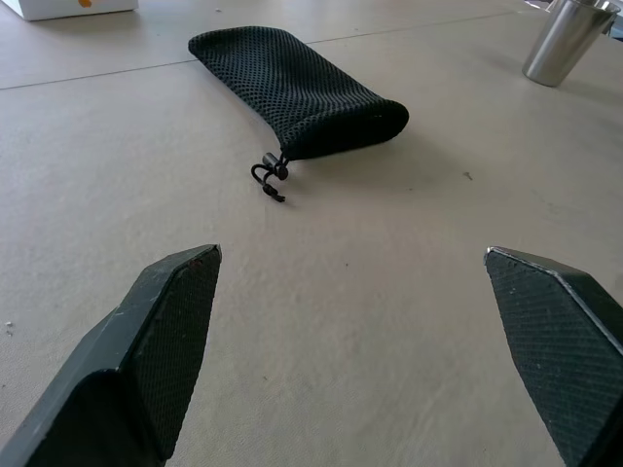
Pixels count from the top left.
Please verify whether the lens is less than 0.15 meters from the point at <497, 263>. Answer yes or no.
yes
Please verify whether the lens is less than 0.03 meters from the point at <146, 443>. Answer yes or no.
no
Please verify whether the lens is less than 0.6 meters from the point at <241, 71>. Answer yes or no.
yes
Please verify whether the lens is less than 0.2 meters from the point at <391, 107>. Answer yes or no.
no
